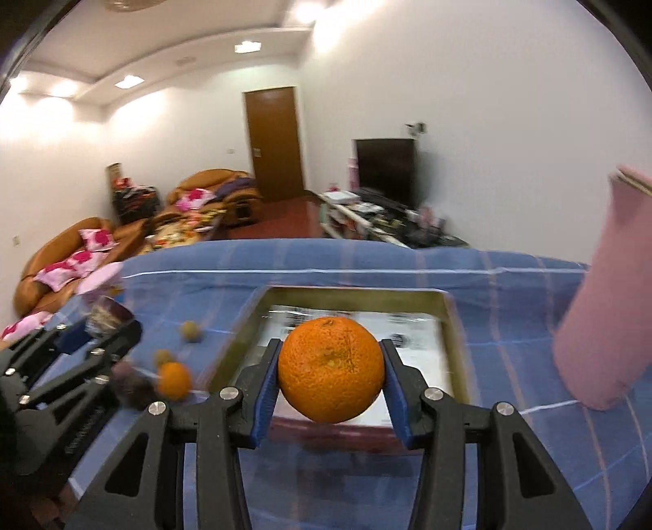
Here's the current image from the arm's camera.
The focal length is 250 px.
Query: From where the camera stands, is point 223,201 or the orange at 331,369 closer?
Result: the orange at 331,369
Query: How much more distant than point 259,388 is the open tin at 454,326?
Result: 11.3 cm
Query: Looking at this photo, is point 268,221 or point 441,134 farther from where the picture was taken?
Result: point 268,221
